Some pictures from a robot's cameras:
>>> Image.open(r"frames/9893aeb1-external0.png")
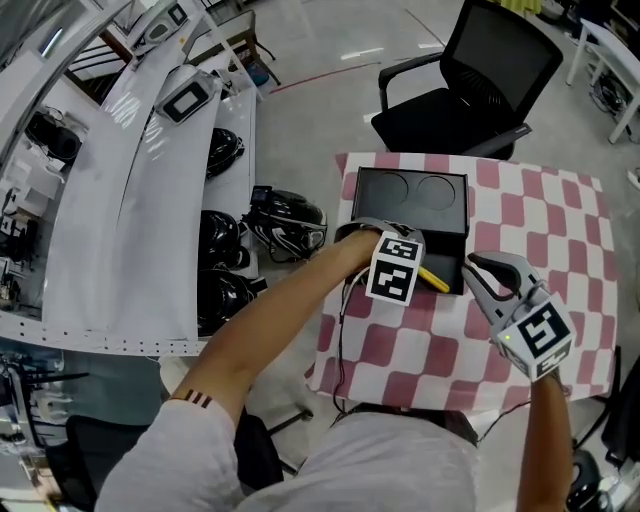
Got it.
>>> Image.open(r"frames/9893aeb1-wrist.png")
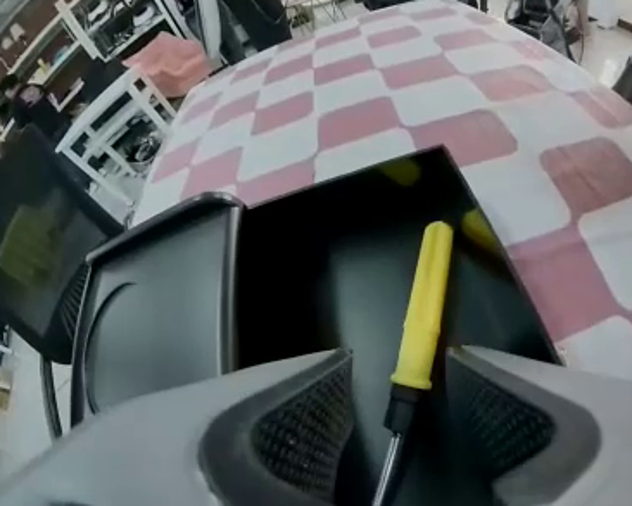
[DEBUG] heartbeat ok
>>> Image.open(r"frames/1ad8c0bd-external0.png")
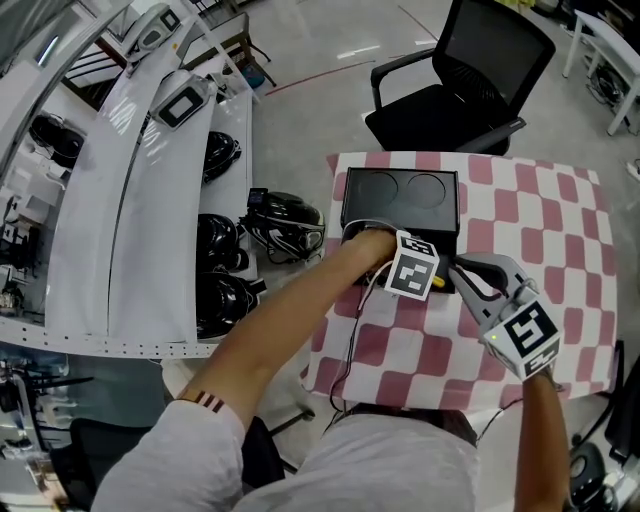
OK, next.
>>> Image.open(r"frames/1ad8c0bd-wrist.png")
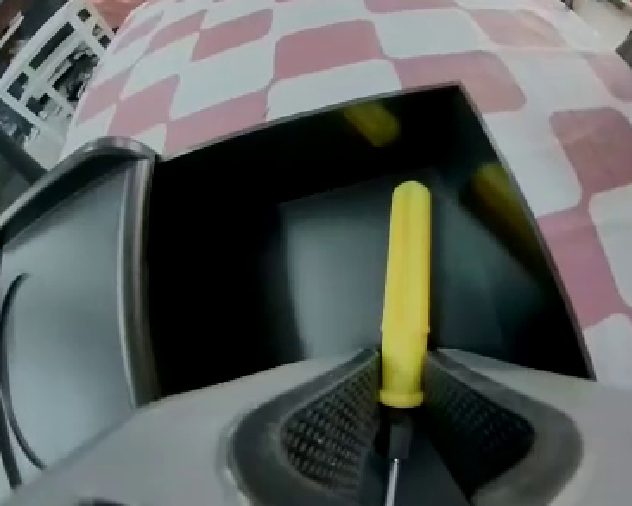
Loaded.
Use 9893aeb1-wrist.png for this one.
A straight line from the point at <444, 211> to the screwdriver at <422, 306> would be 6.9 cm long.
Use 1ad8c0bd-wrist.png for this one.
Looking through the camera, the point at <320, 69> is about 17.5 cm away.
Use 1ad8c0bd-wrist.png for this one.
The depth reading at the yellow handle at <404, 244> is 10.4 cm.
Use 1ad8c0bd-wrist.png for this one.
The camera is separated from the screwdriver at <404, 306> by 10.1 cm.
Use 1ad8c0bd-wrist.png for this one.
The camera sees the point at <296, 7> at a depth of 21.3 cm.
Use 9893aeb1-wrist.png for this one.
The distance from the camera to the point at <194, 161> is 36.3 cm.
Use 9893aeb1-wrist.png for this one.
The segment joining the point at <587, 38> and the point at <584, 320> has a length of 286.8 cm.
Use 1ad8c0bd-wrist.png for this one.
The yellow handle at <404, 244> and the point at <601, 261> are 12.0 cm apart.
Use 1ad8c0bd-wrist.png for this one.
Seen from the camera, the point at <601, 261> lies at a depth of 8.9 cm.
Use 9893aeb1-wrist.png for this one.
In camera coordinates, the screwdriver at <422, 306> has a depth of 13.0 cm.
